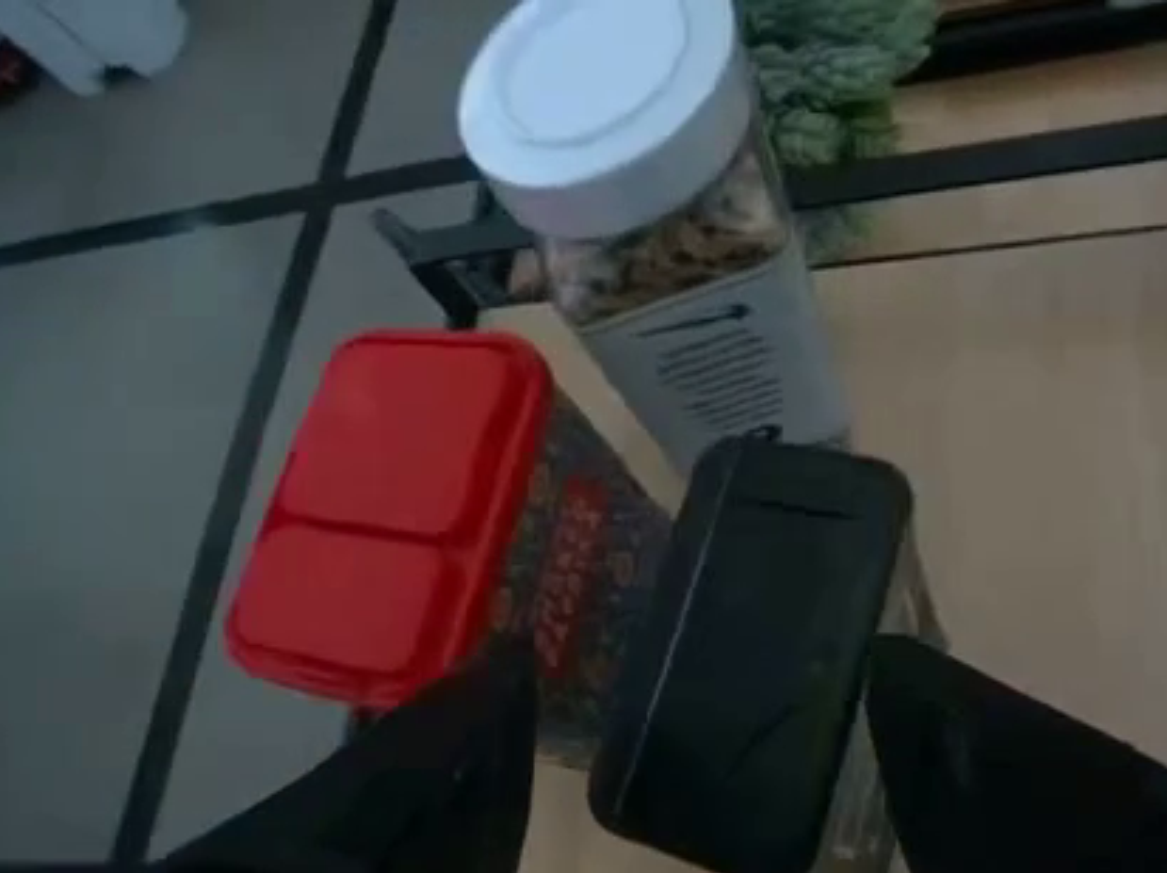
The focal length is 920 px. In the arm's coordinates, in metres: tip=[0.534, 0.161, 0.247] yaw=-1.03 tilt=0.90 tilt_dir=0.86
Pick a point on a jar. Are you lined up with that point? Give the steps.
Jar: at (614, 142)
Spot straight below the gripper: (723, 684)
Gap right in the image ≈ -0.004 m
Gap up in the image ≈ 0.070 m
Image right, in the arm's axes = (cos(yaw), sin(yaw)) = (cos(-1.03), sin(-1.03)) = (0.515, -0.857)
Image up, in the arm's axes = (-sin(yaw), cos(yaw)) = (0.857, 0.515)
Move = gap right × image right + gap up × image up = -0.004 × (0.515, -0.857) + 0.070 × (0.857, 0.515) = (0.058, 0.039) m
Goal = tip + move = (0.534, 0.161) + (0.058, 0.039) = (0.592, 0.200) m
Length of the move = √(0.058² + 0.039²) = 0.070 m
Lined up (within 0.02 m)? 0.070 ≥ 0.02, so no
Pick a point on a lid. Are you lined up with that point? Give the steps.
Lid: at (608, 83)
Spot straight below the gripper: (723, 684)
Gap right in the image ≈ -0.003 m
Gap up in the image ≈ 0.078 m
Image right, in the arm's axes = (cos(yaw), sin(yaw)) = (cos(-1.03), sin(-1.03)) = (0.515, -0.857)
Image up, in the arm's axes = (-sin(yaw), cos(yaw)) = (0.857, 0.515)
Move = gap right × image right + gap up × image up = -0.003 × (0.515, -0.857) + 0.078 × (0.857, 0.515) = (0.065, 0.043) m
Goal = tip + move = (0.534, 0.161) + (0.065, 0.043) = (0.599, 0.204) m
Length of the move = √(0.065² + 0.043²) = 0.078 m
Lined up (within 0.02 m)? 0.078 ≥ 0.02, so no
